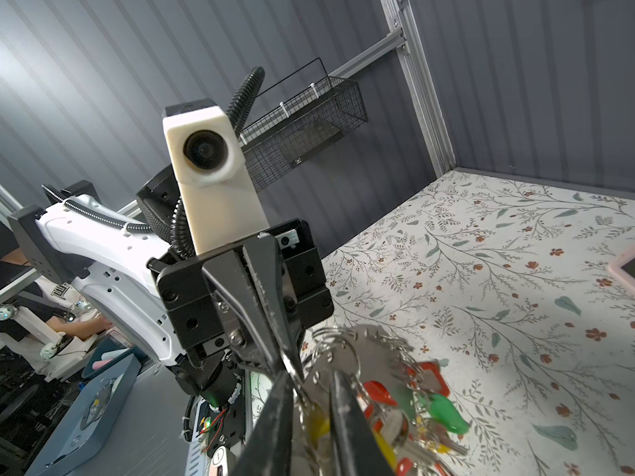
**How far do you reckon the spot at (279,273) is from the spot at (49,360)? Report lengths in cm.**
147.0 centimeters

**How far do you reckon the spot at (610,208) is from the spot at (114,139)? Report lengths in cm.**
97.7 centimeters

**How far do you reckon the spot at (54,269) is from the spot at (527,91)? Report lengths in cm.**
84.6 centimeters

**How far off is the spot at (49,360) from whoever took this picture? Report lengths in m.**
1.058 meters

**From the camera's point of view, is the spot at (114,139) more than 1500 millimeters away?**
no

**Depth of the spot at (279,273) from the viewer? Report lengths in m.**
0.143 meters

